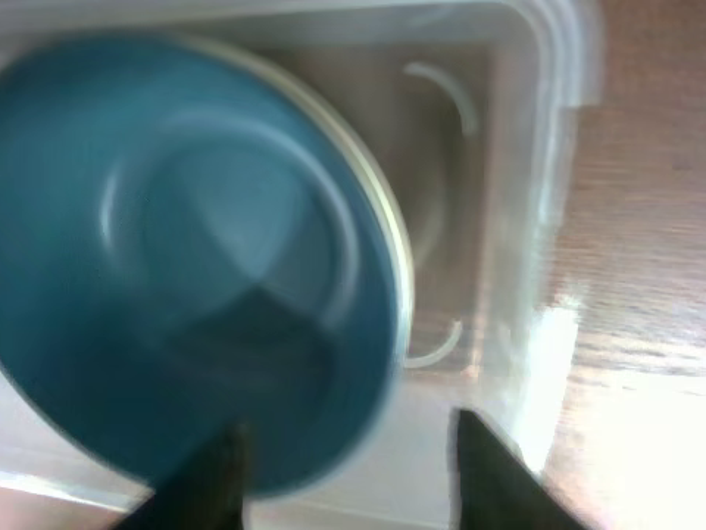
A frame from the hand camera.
Query: How do I reposition the tool tip sideways and up or down so it's aimed at the container near <458, 80> (centimeters)? Answer in JSON. Use signs: + is right and down.
Result: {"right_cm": 4.8, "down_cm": -5.8}
Query: The blue bowl near <174, 240> within 20 cm of the fingers' ends? Answer in JSON.
Result: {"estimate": true}
